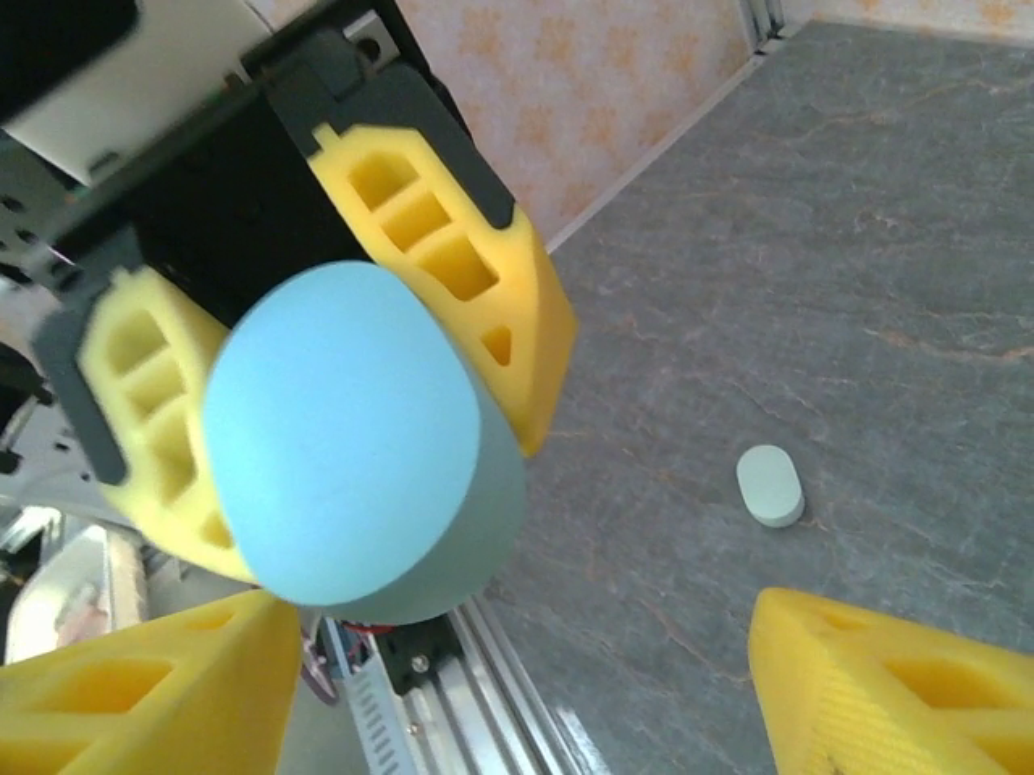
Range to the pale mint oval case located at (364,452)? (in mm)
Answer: 80 mm
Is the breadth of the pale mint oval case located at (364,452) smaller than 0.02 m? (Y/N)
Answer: N
